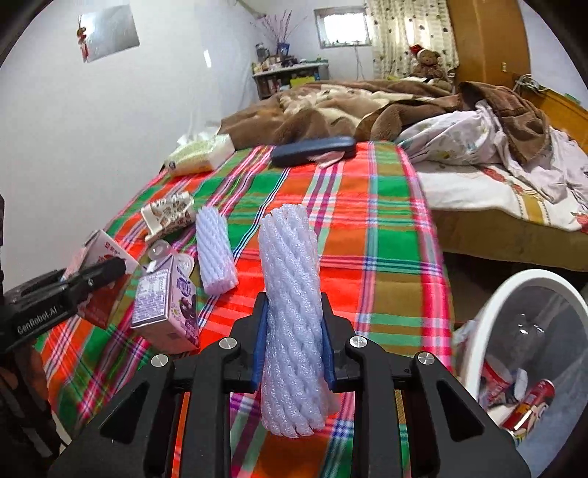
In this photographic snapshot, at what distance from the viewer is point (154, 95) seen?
1007mm

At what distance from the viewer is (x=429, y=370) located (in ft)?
0.189

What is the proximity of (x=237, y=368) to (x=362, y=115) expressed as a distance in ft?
2.567

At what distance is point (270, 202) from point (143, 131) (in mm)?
1279

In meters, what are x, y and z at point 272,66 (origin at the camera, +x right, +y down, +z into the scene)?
(-0.168, -1.852, 1.815)

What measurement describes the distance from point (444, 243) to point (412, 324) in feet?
1.468

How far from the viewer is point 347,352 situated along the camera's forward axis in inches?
2.92

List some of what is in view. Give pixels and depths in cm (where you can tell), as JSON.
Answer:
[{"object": "purple drink carton", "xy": [165, 309], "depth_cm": 13.8}, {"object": "white foam fruit net", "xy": [290, 331]}, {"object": "clear plastic blister", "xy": [164, 252]}, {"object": "white trash bin", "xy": [478, 324]}]

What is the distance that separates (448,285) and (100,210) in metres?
1.377

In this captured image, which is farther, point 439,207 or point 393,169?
point 439,207

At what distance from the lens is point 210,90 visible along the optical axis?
143.3cm

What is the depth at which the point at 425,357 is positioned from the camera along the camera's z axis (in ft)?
0.211

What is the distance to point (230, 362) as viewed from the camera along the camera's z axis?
71mm

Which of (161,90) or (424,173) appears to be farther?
(161,90)

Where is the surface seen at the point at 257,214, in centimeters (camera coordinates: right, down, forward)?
(-3.9, -3.7, 28.3)

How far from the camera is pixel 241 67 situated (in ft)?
5.513

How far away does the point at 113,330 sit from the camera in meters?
0.191

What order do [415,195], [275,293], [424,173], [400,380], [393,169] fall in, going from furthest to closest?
[424,173] > [393,169] > [415,195] > [275,293] > [400,380]
